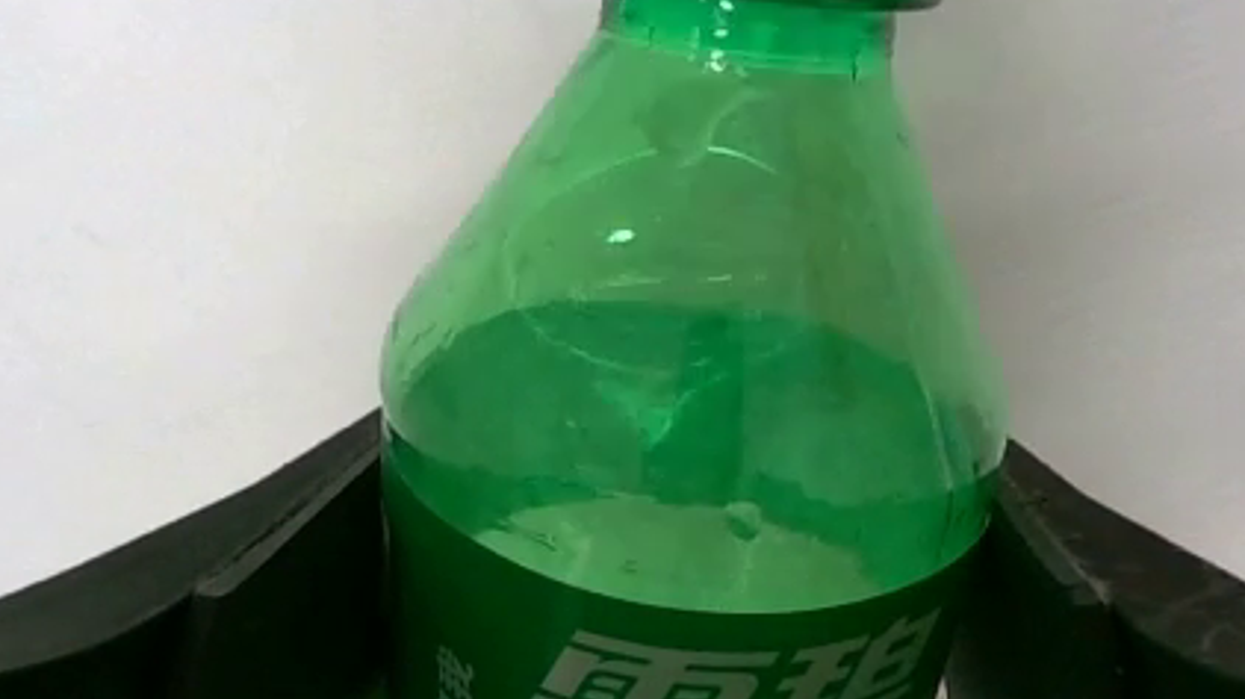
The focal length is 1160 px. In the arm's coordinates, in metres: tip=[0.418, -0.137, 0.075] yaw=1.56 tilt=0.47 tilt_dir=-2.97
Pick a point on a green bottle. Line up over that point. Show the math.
Green bottle: at (694, 449)
Where the gripper would land: (679, 427)
Error right in the image ~ 0.008 m
Error up in the image ~ 0.026 m
Image right, in the arm's axes = (cos(yaw), sin(yaw)) = (cos(1.56), sin(1.56)) = (0.011, 1.000)
Image up, in the arm's axes = (-sin(yaw), cos(yaw)) = (-1.000, 0.011)
Move = error right * image right + error up * image up = 0.008 * (0.011, 1.000) + 0.026 * (-1.000, 0.011) = (-0.026, 0.008) m
New position = tip + move = (0.418, -0.137) + (-0.026, 0.008) = (0.392, -0.129) m
Length of the move = sqrt((-0.026)**2 + 0.008**2) = 0.027 m
Already lined up (within 0.02 m)? 0.027 >= 0.02, so no
